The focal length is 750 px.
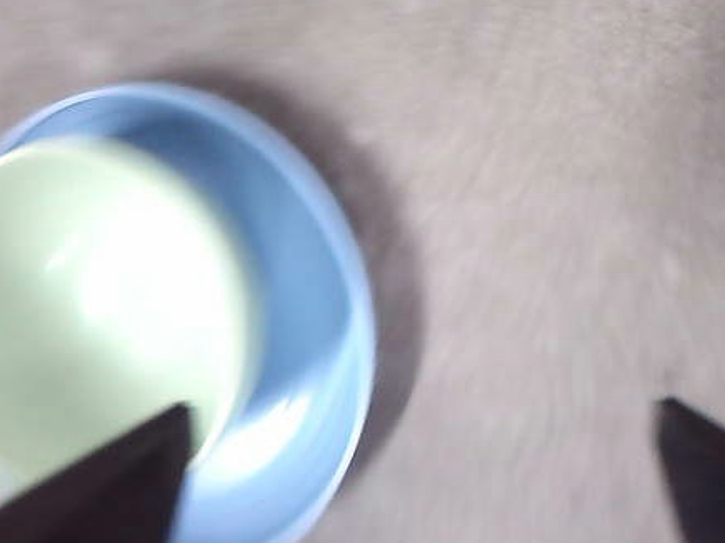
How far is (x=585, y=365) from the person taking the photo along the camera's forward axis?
0.865 feet

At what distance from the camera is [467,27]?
0.265 metres

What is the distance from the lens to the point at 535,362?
0.885ft

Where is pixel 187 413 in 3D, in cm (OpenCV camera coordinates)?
(-2.8, 2.3, 12.4)

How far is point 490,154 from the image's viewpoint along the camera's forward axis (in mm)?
267

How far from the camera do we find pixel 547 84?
0.844 ft

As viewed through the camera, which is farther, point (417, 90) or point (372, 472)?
point (372, 472)

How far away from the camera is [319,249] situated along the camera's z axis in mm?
286

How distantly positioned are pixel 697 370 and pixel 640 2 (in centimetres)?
12.7

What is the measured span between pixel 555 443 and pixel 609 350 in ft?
0.130

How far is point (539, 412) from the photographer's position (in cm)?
27.1

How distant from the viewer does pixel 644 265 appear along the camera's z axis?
0.253 meters

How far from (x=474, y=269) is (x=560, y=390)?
0.054 meters

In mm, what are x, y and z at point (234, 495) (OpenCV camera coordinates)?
(-51, 89, 310)

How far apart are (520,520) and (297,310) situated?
0.114 metres

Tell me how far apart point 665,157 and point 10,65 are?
0.905 ft

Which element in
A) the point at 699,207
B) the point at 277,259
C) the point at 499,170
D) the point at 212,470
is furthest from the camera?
the point at 212,470

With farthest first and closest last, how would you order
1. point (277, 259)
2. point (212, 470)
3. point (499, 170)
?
point (212, 470)
point (277, 259)
point (499, 170)

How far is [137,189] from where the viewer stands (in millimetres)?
273

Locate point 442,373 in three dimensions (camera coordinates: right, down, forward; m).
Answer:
(0.030, 0.039, 0.282)

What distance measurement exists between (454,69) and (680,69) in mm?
78

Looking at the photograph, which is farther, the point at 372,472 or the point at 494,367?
the point at 372,472

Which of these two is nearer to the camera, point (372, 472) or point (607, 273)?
point (607, 273)
